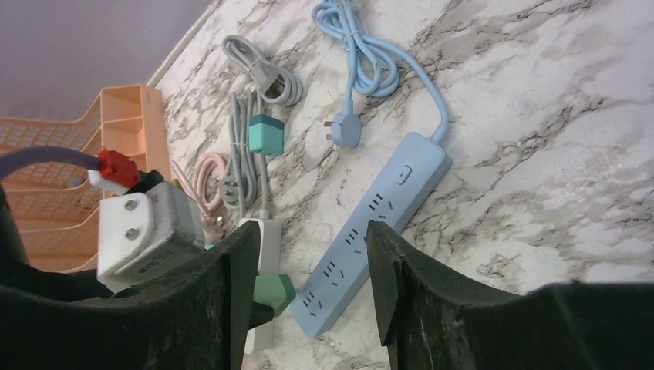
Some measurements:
How far forward, along the gripper's axis, is the blue power strip at (416, 167) from the tips of the jaws?
Answer: 0.121 meters forward.
what sideways move puts the gripper in line with the blue power strip at (416, 167)?
Answer: Looks like 0.086 meters right.
